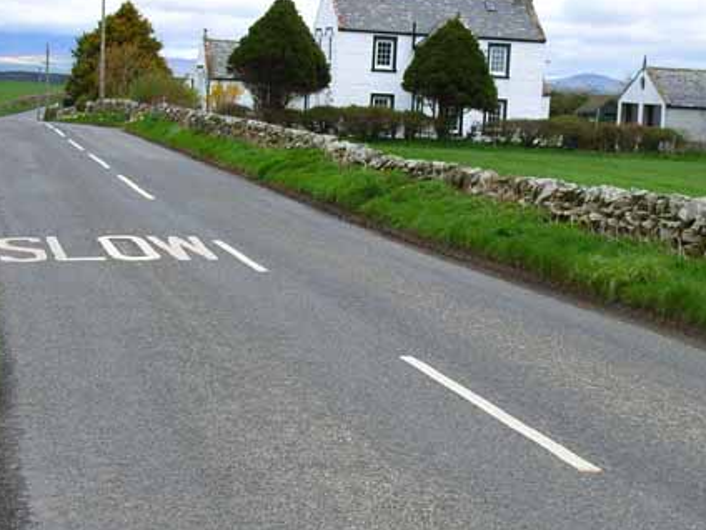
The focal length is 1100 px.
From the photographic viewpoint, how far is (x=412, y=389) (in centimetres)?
827

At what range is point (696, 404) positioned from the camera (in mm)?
8191

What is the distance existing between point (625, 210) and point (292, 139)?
15.3 metres

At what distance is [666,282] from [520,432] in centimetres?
554

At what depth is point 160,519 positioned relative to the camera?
5.63 m

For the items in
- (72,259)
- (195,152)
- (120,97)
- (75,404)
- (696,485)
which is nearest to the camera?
(696,485)

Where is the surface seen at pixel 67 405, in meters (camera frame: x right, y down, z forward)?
(-1.96, 0.97, 7.60)

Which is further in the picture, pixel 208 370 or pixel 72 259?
pixel 72 259

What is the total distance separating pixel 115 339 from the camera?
9593 mm

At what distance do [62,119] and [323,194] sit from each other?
41.0 m

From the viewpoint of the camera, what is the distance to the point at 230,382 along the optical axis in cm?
828

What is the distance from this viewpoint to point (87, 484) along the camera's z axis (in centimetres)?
612

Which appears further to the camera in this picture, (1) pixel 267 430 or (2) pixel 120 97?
(2) pixel 120 97

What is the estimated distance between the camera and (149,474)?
6290 millimetres

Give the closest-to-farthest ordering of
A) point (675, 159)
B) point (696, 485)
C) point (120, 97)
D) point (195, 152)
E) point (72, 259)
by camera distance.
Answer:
1. point (696, 485)
2. point (72, 259)
3. point (195, 152)
4. point (675, 159)
5. point (120, 97)

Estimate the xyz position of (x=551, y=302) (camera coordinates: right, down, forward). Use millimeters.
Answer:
(2241, 420, 12474)

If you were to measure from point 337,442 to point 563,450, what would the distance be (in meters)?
1.41

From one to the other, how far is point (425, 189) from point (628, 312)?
8.07 metres

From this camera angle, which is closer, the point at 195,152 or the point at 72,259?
the point at 72,259

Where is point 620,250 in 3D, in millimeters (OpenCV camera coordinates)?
(3327, -178, 13775)

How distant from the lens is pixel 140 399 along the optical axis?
25.6 ft

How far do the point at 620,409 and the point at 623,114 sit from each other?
205 ft

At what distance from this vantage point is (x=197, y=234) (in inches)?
643
